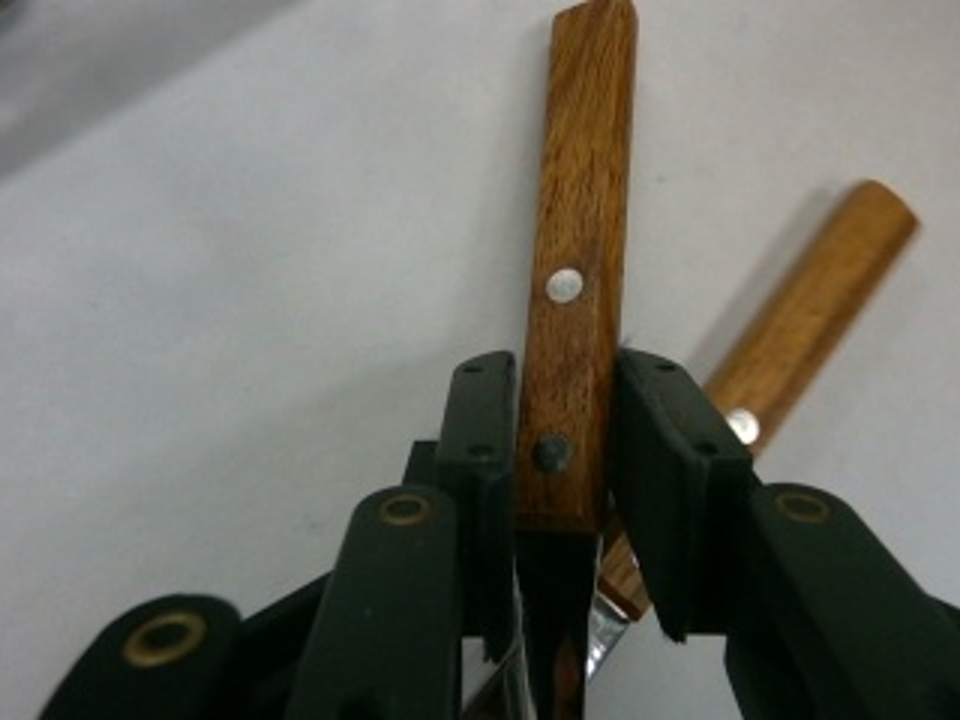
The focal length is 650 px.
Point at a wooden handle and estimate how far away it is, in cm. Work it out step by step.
Pixel: (577, 265)
Endpoints: (534, 262), (621, 268)
Span in the image = √((621 − 534)² + (268 − 262)²) = 87 px
True span ≈ 1.2 cm
Distance = focal length × true span ÷ span in the image = 650 × 1.2 ÷ 87 = 9.0 cm
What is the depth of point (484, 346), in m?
0.114
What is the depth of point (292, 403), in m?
0.106
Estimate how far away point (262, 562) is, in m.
0.100
